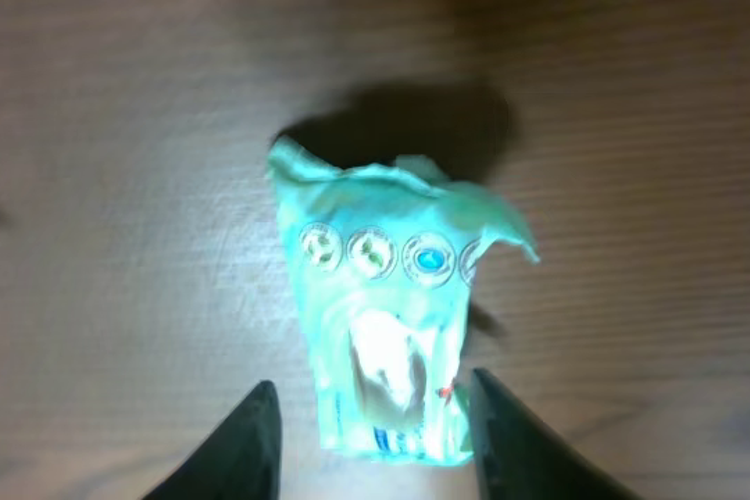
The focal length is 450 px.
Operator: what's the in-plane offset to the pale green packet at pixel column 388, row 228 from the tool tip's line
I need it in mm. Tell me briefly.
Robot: Just 6mm right and 35mm up.
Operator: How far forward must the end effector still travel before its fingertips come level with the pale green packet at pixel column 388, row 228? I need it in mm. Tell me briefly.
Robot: 18mm along the approach axis.
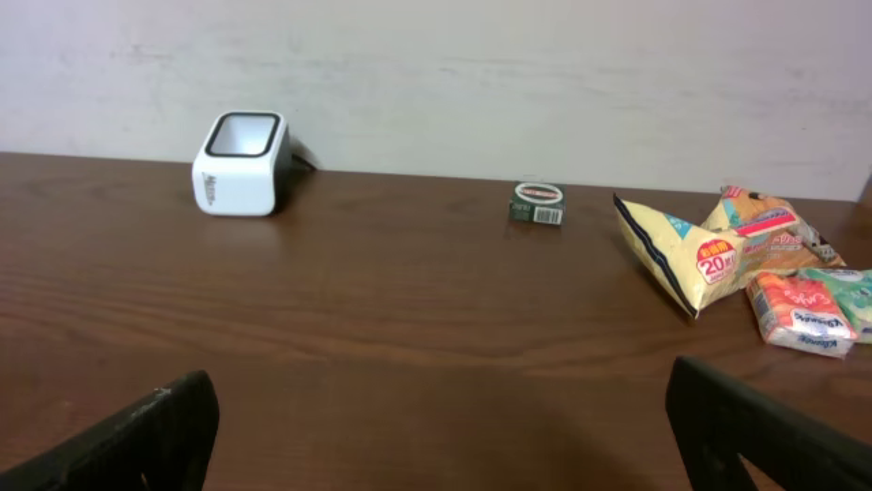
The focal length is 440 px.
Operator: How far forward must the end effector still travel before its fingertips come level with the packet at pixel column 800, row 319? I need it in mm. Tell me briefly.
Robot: 229mm along the approach axis.
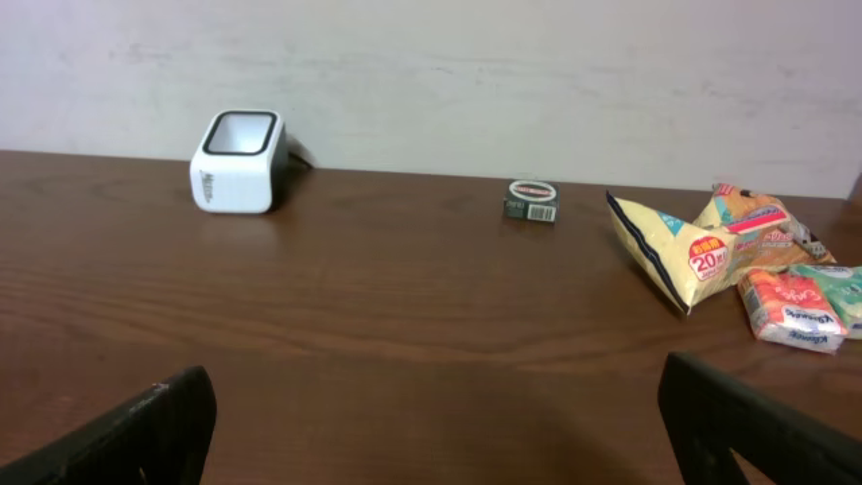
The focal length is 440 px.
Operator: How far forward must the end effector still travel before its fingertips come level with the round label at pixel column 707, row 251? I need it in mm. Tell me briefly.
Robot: 256mm along the approach axis.
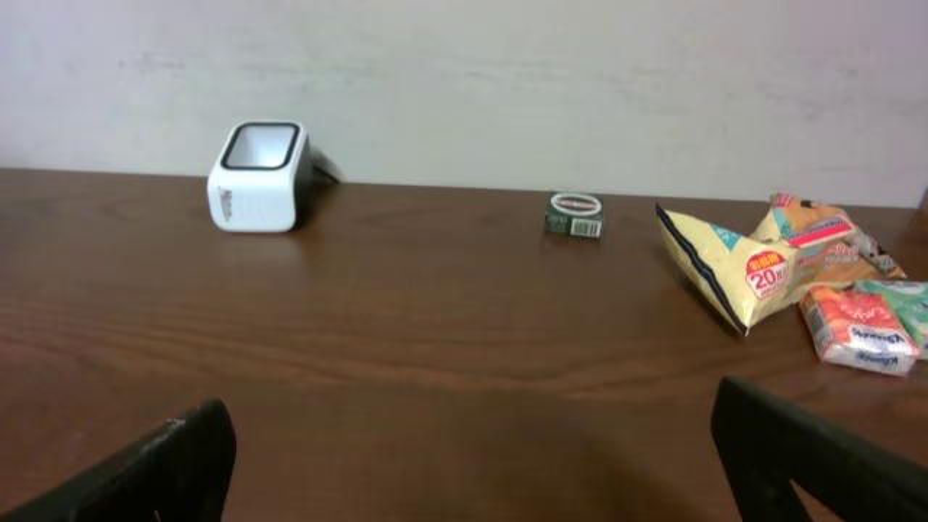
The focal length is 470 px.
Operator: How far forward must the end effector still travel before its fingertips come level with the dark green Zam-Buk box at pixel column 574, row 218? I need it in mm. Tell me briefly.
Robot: 408mm along the approach axis.
